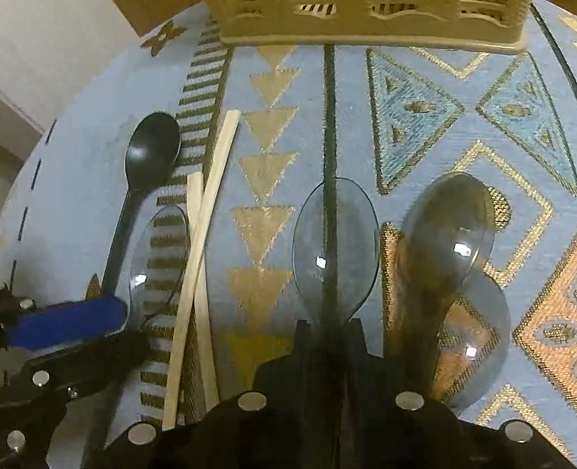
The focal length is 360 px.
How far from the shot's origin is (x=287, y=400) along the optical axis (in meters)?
0.08

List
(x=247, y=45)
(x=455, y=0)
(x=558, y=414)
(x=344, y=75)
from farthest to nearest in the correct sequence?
(x=247, y=45)
(x=344, y=75)
(x=455, y=0)
(x=558, y=414)

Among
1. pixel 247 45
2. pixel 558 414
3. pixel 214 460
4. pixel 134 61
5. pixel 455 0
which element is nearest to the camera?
pixel 214 460

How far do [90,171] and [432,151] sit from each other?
0.672 feet

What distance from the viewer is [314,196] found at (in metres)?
0.15

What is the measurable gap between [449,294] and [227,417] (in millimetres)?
90

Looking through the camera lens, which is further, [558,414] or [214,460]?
[558,414]

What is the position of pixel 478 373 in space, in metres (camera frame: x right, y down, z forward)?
(0.069, 0.051, 0.109)

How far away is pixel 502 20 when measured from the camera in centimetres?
13.1

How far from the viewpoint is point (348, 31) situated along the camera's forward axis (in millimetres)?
170

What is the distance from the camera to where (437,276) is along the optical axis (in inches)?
4.77

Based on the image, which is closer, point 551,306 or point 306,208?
point 551,306

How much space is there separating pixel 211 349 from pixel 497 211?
132 millimetres

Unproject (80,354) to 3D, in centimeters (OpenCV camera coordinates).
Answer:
(-8.2, 4.5, 11.5)

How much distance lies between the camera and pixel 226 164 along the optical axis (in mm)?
172

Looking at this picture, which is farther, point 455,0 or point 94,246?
point 94,246

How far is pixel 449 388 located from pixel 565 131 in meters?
0.13

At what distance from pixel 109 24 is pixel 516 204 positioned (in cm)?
67.4

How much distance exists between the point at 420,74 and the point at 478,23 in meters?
0.04

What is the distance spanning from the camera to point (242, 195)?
0.16 m

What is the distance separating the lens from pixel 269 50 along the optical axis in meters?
0.19

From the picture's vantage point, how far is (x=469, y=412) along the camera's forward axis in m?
0.11

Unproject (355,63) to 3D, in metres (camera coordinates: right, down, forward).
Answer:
(0.034, -0.091, 0.170)
